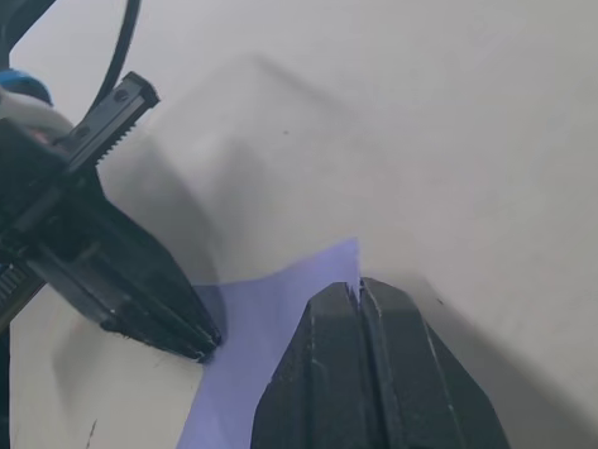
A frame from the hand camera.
Operator: Camera-to-sheet @ (x=250, y=348) range in centimetres?
Robot: It's roughly 13.8 centimeters from the lens.
Operator: Checking: how far is the spot at pixel (x=415, y=323) from my camera right now in centimetres?
Robot: The depth is 7.4 centimeters.
Operator: What's the camera depth reading for the spot at pixel (x=426, y=202) in centimetres?
Robot: About 13.1 centimeters.
Operator: What's the distance between the spot at pixel (x=415, y=323) and the sheet @ (x=250, y=348) in centimetres?
Robot: It's about 7.4 centimeters.
Operator: I want the one farther from the camera, the spot at pixel (x=535, y=258) or the spot at pixel (x=224, y=190).
Robot: The spot at pixel (x=224, y=190) is further.
Operator: I need to know which of the spot at pixel (x=544, y=412) and the spot at pixel (x=22, y=106) is farther from the camera.
Robot: The spot at pixel (x=22, y=106).
Operator: Please tell me the depth of the spot at pixel (x=143, y=426) as seen from the camera. Use centimetres.
Robot: I'd say 15.2 centimeters.
